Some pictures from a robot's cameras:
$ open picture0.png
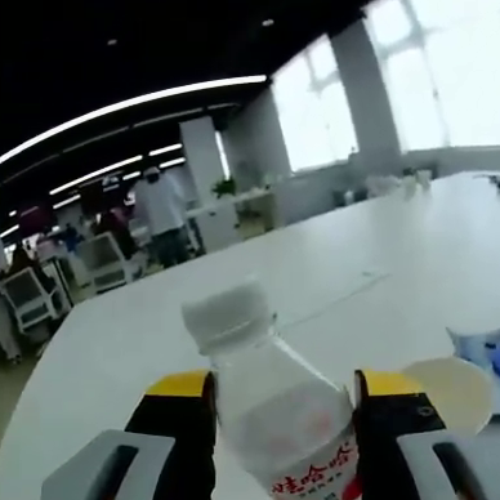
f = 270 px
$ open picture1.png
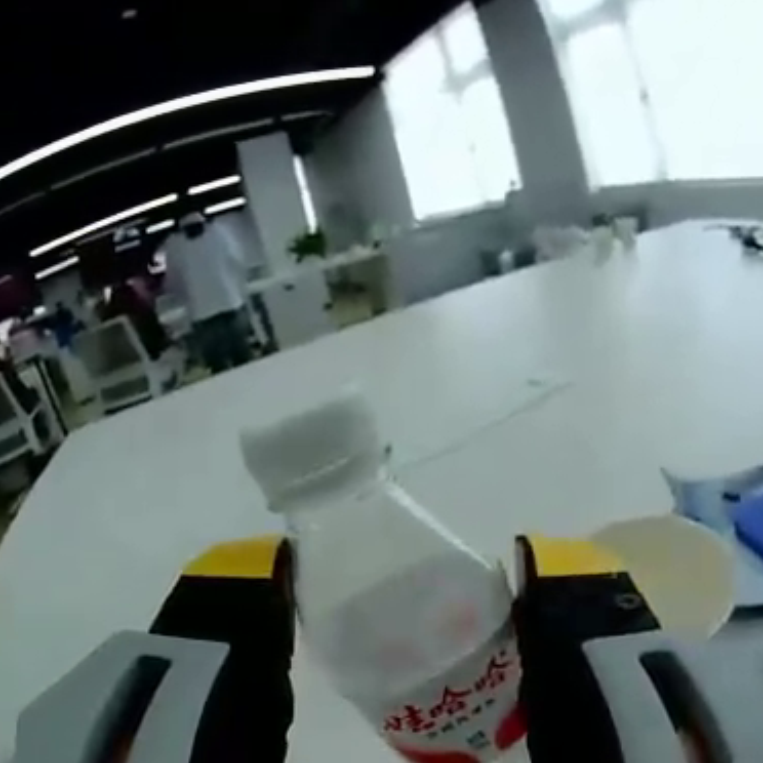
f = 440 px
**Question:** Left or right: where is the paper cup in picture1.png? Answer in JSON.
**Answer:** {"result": "right"}

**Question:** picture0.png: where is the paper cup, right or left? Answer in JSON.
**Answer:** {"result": "right"}

